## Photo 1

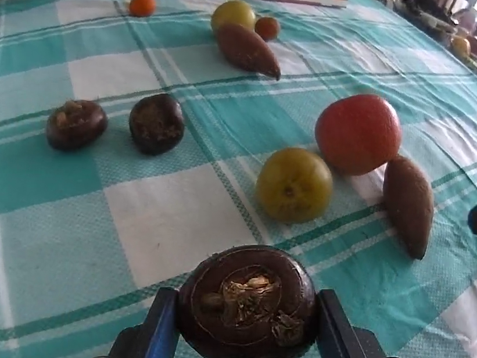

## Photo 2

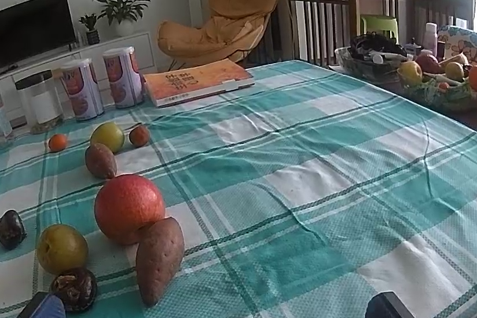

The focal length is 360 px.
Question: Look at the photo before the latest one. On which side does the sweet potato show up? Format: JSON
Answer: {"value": "right"}

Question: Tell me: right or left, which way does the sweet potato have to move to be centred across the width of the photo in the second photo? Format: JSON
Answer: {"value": "right"}

